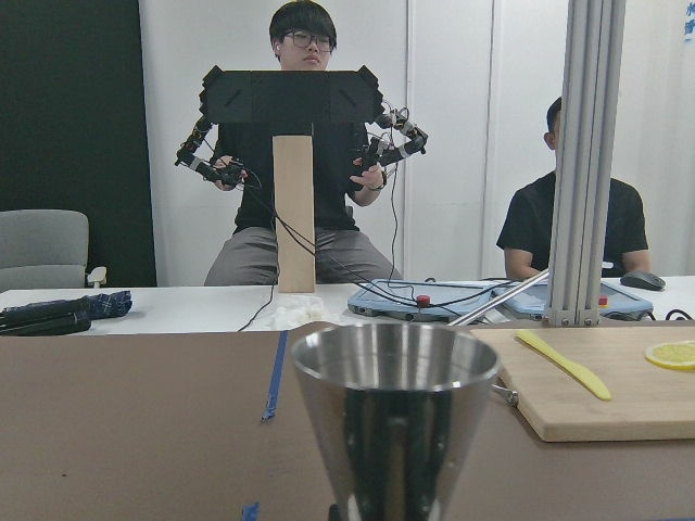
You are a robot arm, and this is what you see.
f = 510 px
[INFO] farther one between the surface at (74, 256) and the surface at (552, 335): the surface at (74, 256)
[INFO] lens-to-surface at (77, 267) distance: 226cm
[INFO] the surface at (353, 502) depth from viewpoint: 15cm
